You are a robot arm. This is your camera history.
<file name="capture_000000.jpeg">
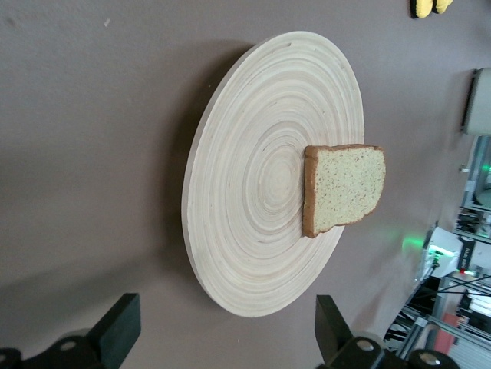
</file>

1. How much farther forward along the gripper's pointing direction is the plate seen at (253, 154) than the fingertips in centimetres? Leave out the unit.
14
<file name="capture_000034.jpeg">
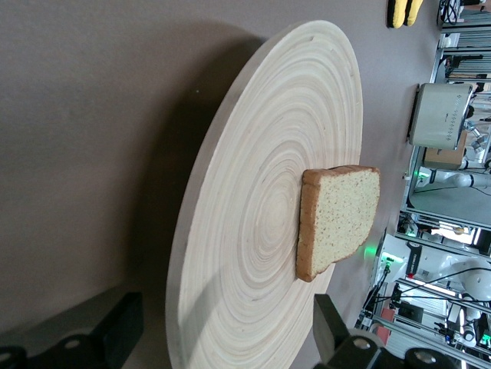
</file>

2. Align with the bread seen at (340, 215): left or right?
right
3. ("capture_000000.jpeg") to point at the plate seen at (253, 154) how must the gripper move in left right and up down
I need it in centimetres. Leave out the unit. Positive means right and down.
[2, -8]
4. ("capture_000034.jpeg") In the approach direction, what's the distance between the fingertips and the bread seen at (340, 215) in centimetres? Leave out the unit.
16
